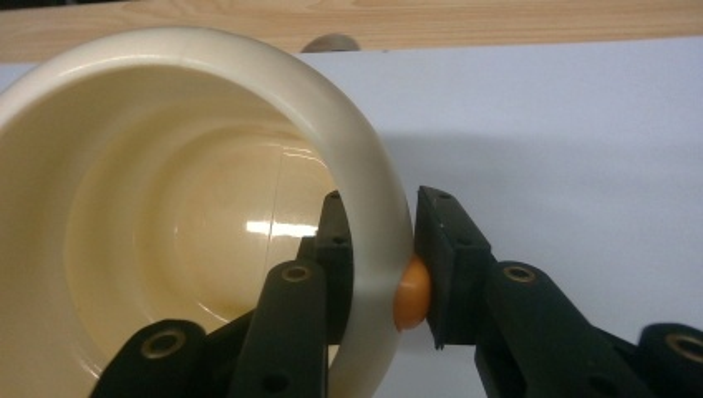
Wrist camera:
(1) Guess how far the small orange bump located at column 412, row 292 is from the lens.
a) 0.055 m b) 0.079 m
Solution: b)
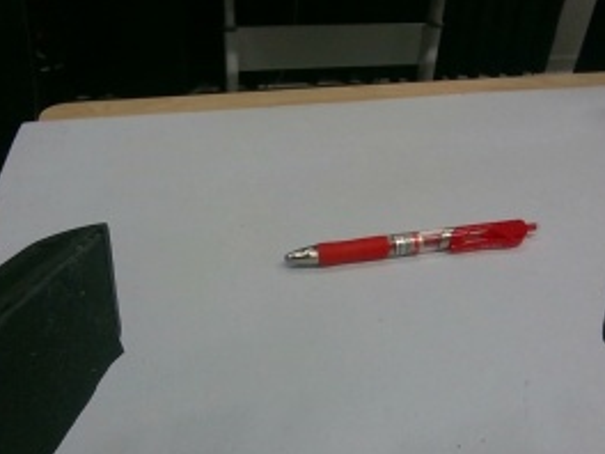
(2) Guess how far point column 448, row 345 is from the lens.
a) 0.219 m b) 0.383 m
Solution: a)
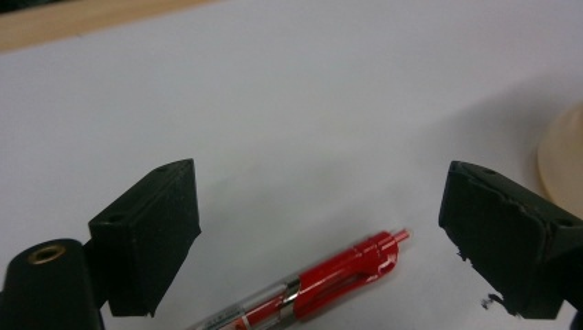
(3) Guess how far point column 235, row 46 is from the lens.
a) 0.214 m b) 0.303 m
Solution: a)
